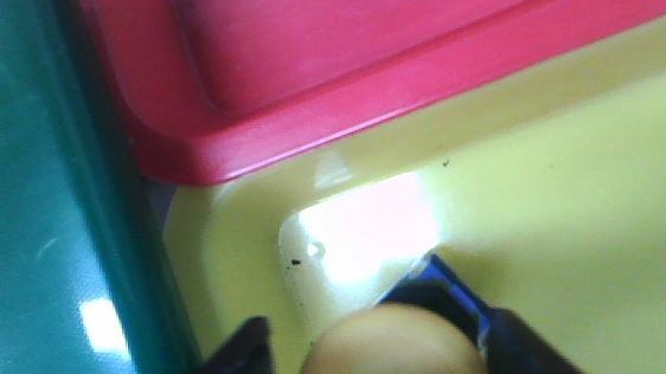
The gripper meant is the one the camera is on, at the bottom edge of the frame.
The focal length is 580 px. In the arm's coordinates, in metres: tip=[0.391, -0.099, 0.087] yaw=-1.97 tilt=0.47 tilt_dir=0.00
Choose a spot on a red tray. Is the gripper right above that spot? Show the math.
Red tray: at (256, 46)
Spot straight below the gripper: (390, 359)
Error right in the picture ≈ -0.056 m
Error up in the picture ≈ 0.089 m
Picture right, in the arm's axes = (cos(yaw), sin(yaw)) = (cos(-1.97), sin(-1.97)) = (-0.389, -0.921)
Picture up, in the arm's axes = (-sin(yaw), cos(yaw)) = (0.921, -0.389)
Move = error right × picture right + error up × picture up = -0.056 × (-0.389, -0.921) + 0.089 × (0.921, -0.389) = (0.104, 0.017) m
Target = tip + move = (0.391, -0.099) + (0.104, 0.017) = (0.495, -0.082) m
Length of the move = √(0.104² + 0.017²) = 0.105 m
Lined up (within 0.02 m)? 0.105 ≥ 0.02, so no
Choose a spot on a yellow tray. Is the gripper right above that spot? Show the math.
Yellow tray: at (586, 186)
Spot straight below the gripper: (390, 359)
Error right in the picture ≈ 0.048 m
Error up in the picture ≈ 0.039 m
Picture right, in the arm's axes = (cos(yaw), sin(yaw)) = (cos(-1.97), sin(-1.97)) = (-0.389, -0.921)
Picture up, in the arm's axes = (-sin(yaw), cos(yaw)) = (0.921, -0.389)
Move = error right × picture right + error up × picture up = 0.048 × (-0.389, -0.921) + 0.039 × (0.921, -0.389) = (0.017, -0.059) m
Target = tip + move = (0.391, -0.099) + (0.017, -0.059) = (0.408, -0.158) m
Length of the move = √(0.017² + (-0.059)²) = 0.061 m
Lined up (within 0.02 m)? 0.061 ≥ 0.02, so no
